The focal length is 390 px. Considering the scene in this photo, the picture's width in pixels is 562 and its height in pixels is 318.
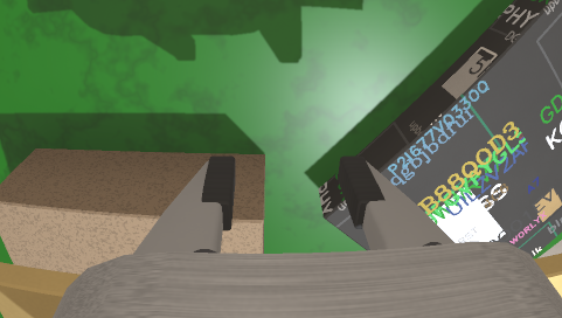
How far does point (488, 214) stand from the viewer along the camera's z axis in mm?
168

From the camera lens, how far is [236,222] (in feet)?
0.44

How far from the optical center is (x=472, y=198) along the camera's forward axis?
0.16 m

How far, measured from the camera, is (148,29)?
0.15 metres

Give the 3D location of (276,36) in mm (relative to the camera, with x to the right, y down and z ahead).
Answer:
(-2, -49, 150)

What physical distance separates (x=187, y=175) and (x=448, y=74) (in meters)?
0.12

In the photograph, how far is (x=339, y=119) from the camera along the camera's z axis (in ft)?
0.55

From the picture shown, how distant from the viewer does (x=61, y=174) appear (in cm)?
15.2

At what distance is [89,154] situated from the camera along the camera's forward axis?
168mm

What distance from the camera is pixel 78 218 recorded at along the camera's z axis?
13.3cm

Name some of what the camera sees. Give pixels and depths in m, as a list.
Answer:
- box [110,205]: 0.136 m

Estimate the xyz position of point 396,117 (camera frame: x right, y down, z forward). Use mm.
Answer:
(53, -18, 169)

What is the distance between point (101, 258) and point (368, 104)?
132 mm
